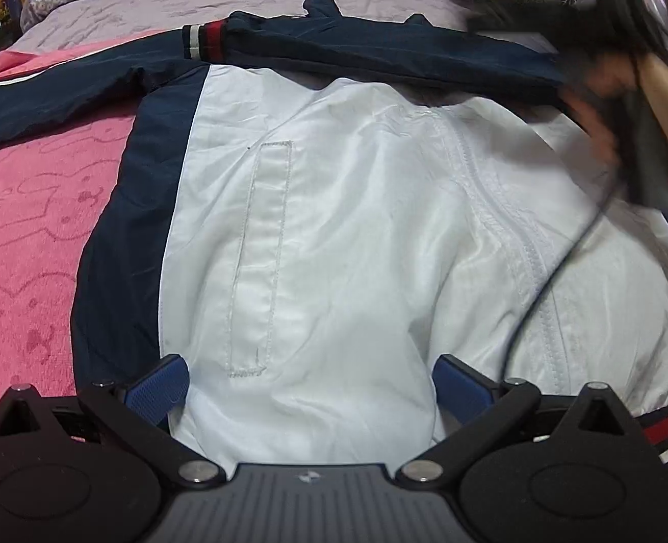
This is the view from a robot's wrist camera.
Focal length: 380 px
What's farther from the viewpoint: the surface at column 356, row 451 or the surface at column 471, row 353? The surface at column 471, row 353.
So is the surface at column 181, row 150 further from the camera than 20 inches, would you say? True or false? False.
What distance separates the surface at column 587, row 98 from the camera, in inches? 7.6 inches.
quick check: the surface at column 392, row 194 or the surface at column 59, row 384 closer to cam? The surface at column 59, row 384.
